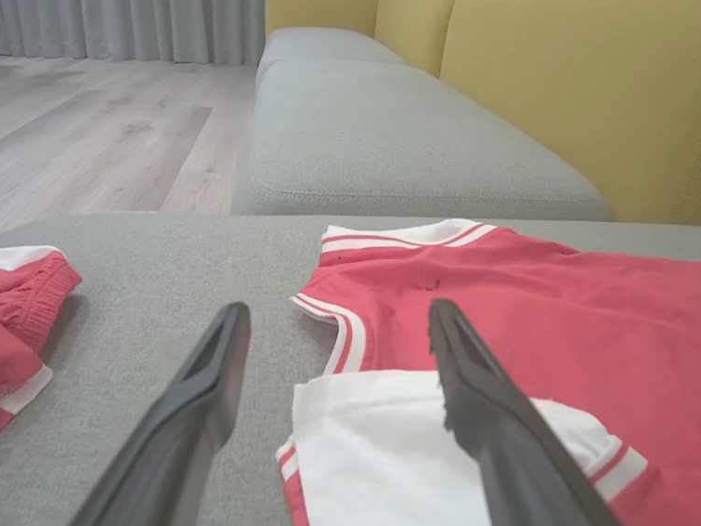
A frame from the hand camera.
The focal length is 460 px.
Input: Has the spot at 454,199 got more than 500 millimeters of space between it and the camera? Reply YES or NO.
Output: YES
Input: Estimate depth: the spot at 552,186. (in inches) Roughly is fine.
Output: 27
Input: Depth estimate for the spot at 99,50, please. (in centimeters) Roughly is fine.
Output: 335
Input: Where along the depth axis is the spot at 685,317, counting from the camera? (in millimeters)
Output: 311
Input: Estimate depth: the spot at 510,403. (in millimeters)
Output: 75
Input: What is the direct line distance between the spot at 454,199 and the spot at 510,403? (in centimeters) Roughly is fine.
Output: 58
